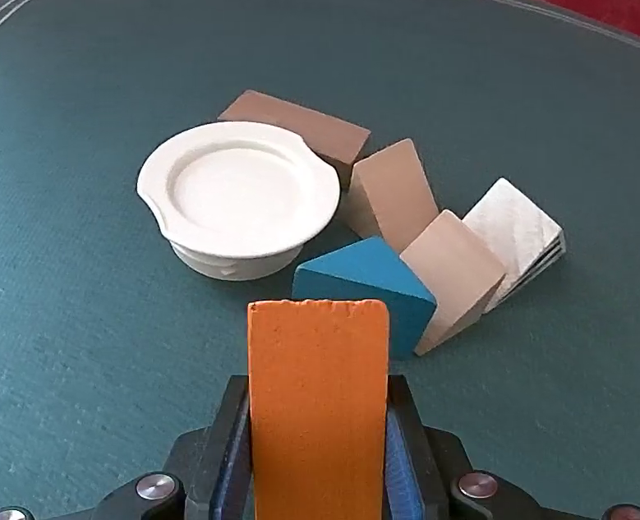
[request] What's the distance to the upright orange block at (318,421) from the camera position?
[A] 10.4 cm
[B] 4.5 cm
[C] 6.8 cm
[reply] A
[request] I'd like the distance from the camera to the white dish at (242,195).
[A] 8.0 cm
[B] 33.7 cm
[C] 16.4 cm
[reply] C
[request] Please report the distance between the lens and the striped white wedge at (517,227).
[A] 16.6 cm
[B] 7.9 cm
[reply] A
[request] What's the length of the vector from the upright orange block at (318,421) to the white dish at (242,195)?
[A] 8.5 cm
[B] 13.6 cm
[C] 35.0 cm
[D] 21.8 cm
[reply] A
